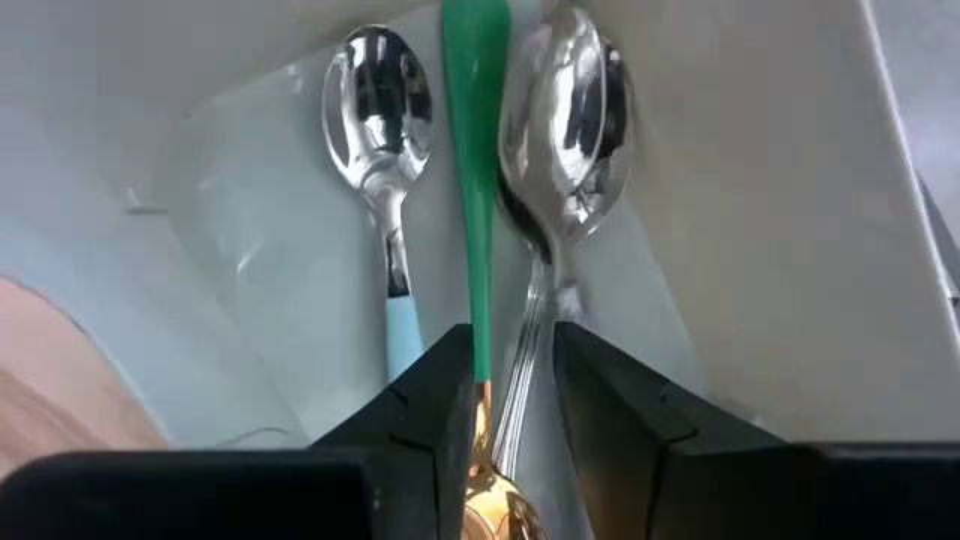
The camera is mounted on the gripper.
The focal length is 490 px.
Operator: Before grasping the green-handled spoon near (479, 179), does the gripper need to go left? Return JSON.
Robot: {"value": true}
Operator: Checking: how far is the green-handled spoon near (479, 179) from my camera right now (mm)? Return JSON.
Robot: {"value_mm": 143}
